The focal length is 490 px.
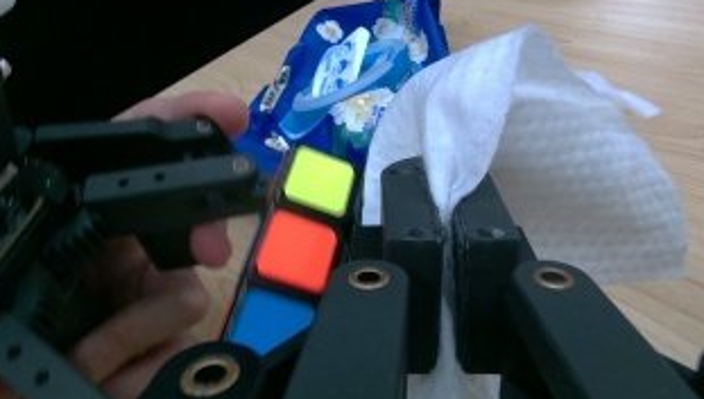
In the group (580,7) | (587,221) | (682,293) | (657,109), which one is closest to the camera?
(587,221)

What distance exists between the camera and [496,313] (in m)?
0.08

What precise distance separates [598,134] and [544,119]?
15 mm

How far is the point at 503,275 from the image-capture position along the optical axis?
7.5 centimetres

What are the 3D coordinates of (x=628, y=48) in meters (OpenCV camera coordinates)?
(0.189, -0.103, 0.316)

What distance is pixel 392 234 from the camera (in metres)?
0.08

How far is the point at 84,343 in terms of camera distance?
16.6 centimetres

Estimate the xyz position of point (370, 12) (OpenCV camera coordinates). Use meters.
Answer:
(0.014, -0.146, 0.376)

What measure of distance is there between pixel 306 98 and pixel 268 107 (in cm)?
4.2

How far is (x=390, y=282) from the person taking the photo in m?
0.07

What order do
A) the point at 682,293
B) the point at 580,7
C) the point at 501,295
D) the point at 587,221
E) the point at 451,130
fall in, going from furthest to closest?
the point at 580,7
the point at 682,293
the point at 587,221
the point at 451,130
the point at 501,295

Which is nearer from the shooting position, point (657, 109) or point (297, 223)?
point (297, 223)

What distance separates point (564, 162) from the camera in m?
0.11

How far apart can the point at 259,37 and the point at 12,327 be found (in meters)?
0.44

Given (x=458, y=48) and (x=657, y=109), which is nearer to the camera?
(x=657, y=109)

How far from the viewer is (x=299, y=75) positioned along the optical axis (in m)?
0.38

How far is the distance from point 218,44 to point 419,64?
0.53 metres

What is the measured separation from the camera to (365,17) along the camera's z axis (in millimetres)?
377

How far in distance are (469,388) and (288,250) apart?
0.04 m

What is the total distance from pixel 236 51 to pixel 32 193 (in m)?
0.40

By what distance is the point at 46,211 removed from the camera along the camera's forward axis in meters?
0.14

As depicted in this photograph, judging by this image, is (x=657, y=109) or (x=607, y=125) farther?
(x=657, y=109)

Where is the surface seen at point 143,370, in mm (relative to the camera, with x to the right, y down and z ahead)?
(-72, 59, 179)
